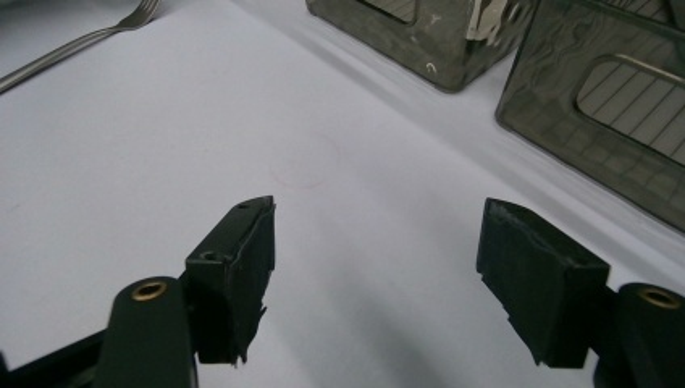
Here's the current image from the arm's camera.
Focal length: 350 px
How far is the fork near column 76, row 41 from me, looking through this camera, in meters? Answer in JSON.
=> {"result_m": 0.280}
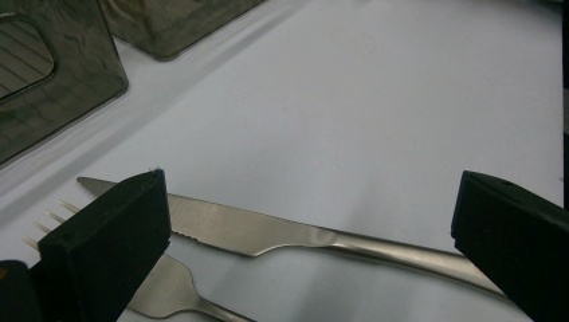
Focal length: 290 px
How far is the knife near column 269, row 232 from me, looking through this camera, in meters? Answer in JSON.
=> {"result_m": 0.138}
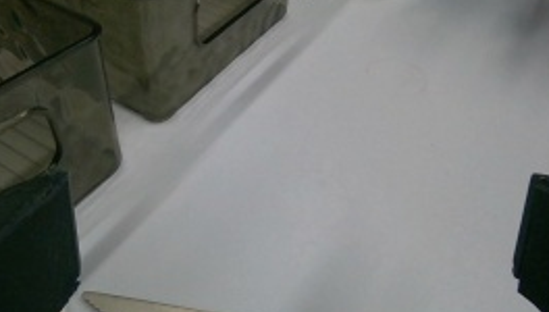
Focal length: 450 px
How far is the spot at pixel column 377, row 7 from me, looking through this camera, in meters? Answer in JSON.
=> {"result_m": 0.356}
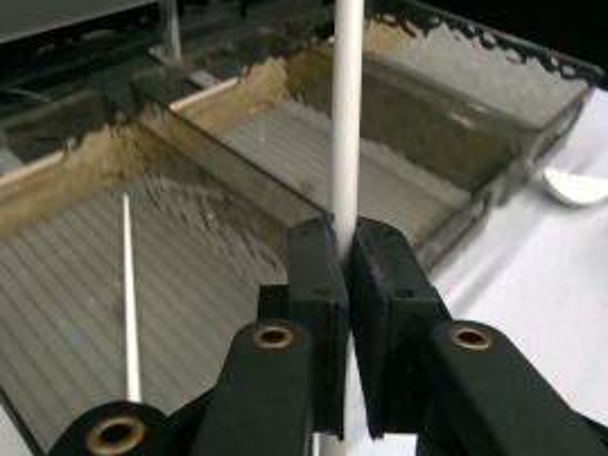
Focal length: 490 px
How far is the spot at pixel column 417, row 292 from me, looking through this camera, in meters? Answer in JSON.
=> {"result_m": 0.079}
